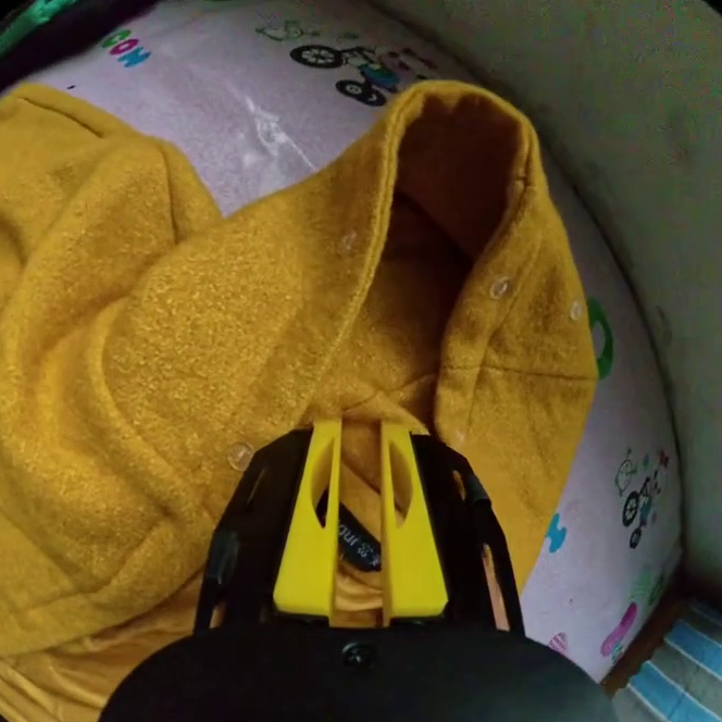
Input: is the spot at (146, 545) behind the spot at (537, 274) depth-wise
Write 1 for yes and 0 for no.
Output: 0
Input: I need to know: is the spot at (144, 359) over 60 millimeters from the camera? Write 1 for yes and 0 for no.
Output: 1
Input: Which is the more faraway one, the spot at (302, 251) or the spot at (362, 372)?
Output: The spot at (362, 372)
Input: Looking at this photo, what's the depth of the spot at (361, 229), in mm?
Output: About 120 millimeters
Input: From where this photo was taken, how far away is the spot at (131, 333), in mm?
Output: About 99 millimeters
